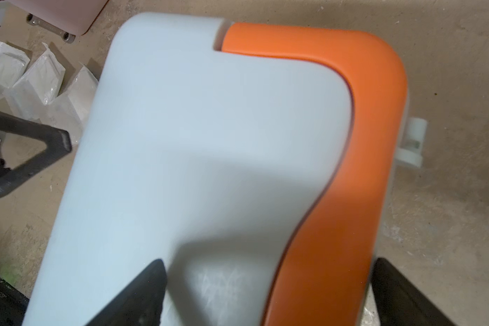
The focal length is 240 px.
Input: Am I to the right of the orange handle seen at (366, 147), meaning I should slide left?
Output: no
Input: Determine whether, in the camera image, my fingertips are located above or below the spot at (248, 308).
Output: above
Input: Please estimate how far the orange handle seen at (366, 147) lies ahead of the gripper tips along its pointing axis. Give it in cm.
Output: 1.2 cm
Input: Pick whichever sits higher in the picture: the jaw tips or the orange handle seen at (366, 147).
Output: the orange handle seen at (366, 147)
